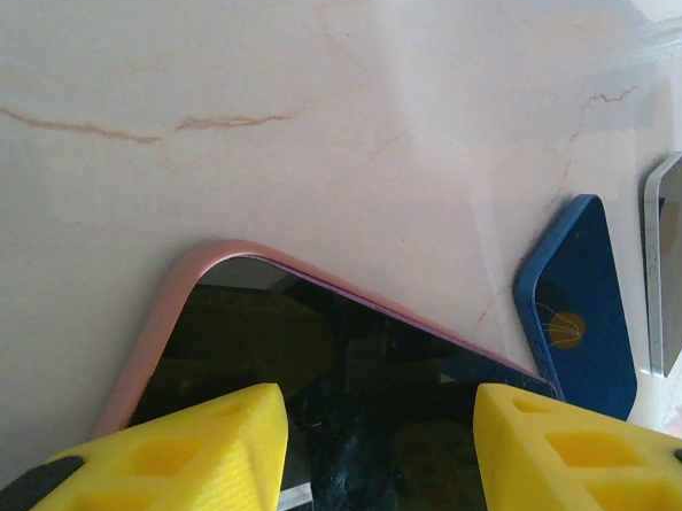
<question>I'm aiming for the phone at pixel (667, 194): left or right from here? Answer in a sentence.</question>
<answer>The lateral correction needed for the phone at pixel (667, 194) is to the right.</answer>
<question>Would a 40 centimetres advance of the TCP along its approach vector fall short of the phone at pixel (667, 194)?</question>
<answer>No</answer>
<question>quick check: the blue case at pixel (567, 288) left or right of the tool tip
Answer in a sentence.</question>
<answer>In the photo, the blue case is found to the right of the gripper.</answer>
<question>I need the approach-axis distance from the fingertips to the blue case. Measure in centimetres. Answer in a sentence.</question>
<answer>To be level with the blue case, the gripper must still advance 9.6 centimetres.</answer>
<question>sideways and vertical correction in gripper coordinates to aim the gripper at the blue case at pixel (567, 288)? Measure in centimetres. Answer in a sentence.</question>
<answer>In gripper coordinates, pointing the fingers straight at the blue case at pixel (567, 288) calls for a shift of 8.3 centimetres right and 3.1 centimetres down.</answer>
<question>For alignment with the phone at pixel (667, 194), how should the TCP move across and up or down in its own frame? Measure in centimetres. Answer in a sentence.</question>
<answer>To center the phone at pixel (667, 194) on the tool axis, the gripper moves 18.2 centimetres right and 2.3 centimetres down.</answer>
